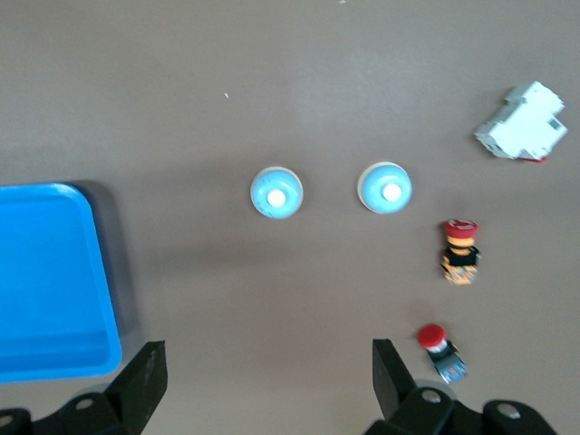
Q: does point (399, 180) sit closer to the lens than point (452, 341) does
A: Yep.
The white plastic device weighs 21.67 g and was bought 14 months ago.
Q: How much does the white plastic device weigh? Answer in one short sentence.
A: The white plastic device weighs 21.67 g.
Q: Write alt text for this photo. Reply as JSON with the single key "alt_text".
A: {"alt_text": "Overhead view of a grey surface with a blue tray, two round blue objects, a white plastic device and two small figures, with dark gripper parts at the bottom edge."}
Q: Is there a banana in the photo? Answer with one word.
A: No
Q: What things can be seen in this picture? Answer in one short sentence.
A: There is a blue tray, two round blue objects with white centres, a white plastic device, two small toy figures and dark gripper parts on or above a grey surface.
